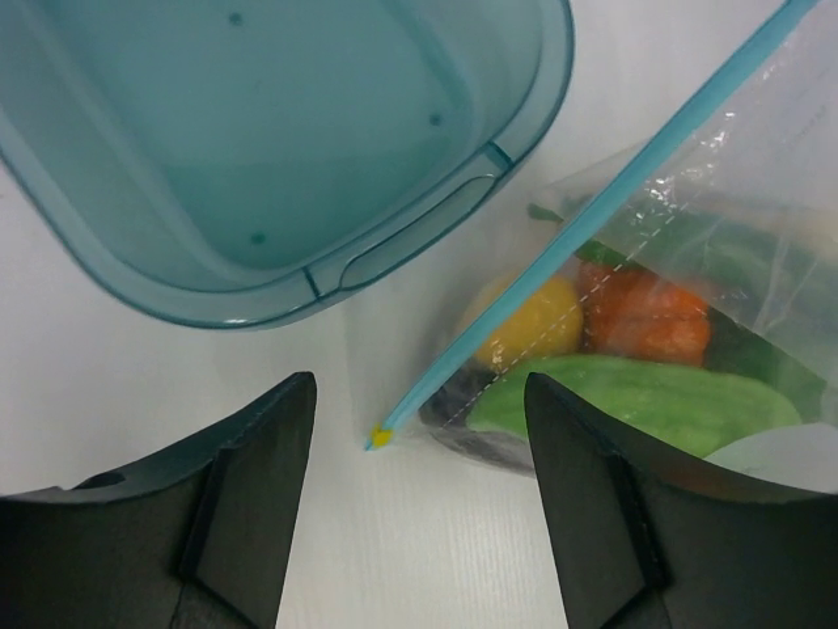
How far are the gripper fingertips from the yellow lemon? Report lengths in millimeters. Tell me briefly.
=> About 110 mm.
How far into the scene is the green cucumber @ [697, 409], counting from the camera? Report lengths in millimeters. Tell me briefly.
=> Roughly 197 mm from the viewpoint.
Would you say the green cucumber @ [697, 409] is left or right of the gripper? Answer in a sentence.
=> I'm going with right.
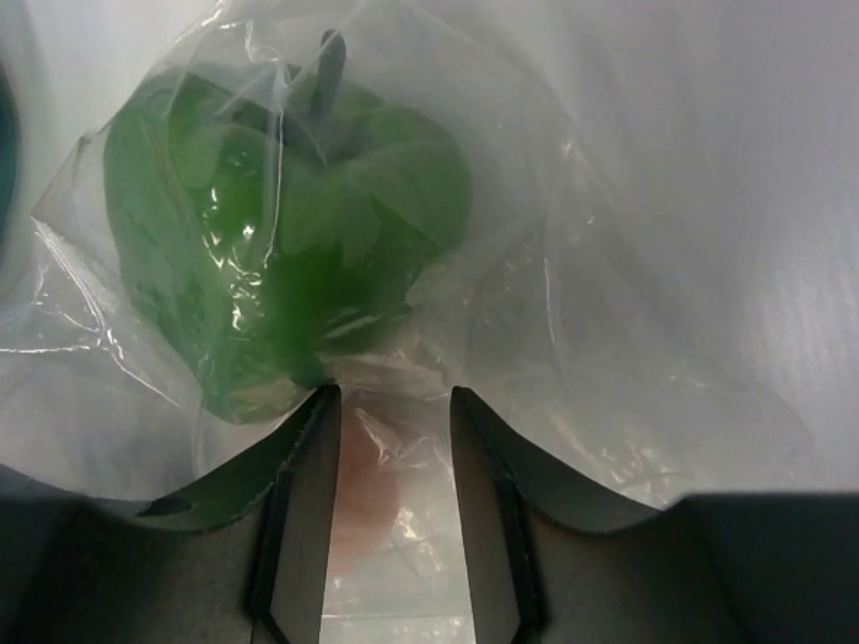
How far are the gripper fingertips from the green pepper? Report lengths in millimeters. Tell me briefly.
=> About 57 mm.
